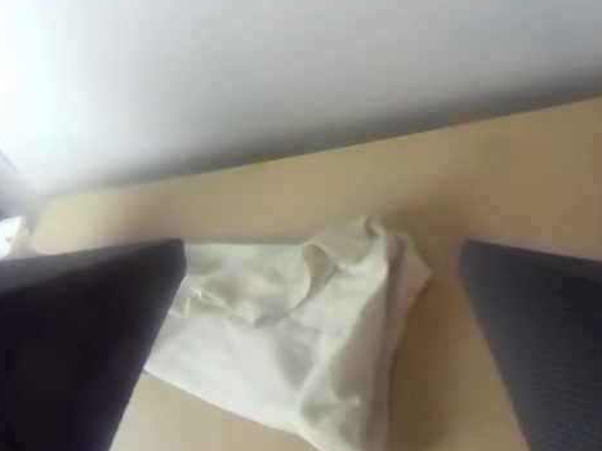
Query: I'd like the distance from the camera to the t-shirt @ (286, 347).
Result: 41.3 cm, roughly.
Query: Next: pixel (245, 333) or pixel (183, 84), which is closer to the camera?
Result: Should be pixel (245, 333).
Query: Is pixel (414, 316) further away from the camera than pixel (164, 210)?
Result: No
